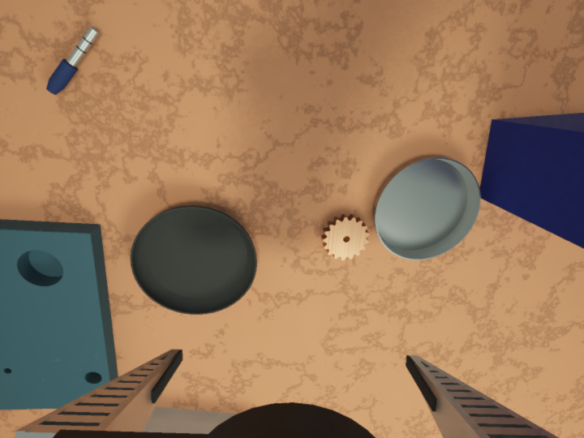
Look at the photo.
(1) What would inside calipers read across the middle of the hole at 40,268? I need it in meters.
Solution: 0.033
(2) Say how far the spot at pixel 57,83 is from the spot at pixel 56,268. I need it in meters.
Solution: 0.151
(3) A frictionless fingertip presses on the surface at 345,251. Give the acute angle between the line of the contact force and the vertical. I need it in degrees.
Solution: 0
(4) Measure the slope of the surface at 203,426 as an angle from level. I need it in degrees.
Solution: 90
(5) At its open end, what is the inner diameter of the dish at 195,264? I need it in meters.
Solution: 0.102
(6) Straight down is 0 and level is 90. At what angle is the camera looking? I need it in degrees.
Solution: 23
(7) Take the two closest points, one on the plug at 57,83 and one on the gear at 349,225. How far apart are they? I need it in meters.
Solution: 0.219
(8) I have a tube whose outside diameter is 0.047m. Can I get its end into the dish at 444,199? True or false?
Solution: True
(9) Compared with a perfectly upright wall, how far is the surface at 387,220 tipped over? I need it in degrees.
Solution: 90
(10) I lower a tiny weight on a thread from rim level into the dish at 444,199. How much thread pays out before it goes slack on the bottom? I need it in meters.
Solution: 0.013
